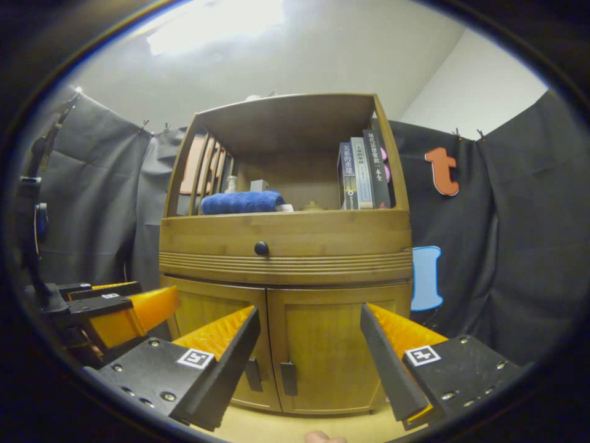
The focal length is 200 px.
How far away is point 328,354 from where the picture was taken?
284 millimetres

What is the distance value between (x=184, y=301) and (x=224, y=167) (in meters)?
0.59

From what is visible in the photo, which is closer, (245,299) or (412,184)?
(245,299)

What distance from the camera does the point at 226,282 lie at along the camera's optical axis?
1.098 ft

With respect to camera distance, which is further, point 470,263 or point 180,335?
point 470,263

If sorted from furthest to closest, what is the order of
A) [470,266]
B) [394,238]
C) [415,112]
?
[415,112], [470,266], [394,238]

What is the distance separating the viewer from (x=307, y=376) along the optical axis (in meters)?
0.28

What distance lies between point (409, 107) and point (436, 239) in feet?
10.17

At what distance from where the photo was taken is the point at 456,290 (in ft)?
1.86

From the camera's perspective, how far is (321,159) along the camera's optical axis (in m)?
0.73

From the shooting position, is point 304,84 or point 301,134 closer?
point 301,134

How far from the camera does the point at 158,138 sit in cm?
82.4

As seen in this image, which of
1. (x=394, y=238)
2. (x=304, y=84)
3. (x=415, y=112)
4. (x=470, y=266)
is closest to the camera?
(x=394, y=238)

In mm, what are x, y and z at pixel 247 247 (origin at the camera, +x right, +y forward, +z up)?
(-85, 341, -52)

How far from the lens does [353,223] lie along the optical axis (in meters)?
0.33

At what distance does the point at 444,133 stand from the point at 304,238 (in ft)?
3.71

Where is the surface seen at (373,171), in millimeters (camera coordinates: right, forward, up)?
(196, 459, 145)

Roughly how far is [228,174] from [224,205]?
1.339ft

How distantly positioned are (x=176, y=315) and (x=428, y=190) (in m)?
1.00

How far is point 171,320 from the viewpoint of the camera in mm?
332

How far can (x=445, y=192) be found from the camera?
690mm

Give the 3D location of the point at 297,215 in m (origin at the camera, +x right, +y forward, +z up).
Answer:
(0.005, 0.347, 0.012)

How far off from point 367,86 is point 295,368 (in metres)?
3.26
